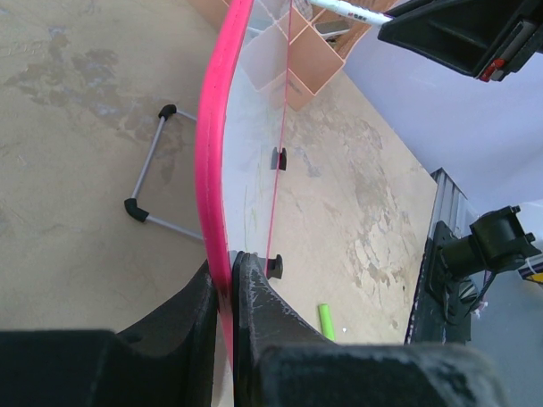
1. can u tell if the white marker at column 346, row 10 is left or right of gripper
right
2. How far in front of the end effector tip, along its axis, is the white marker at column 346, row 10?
approximately 22.8 centimeters
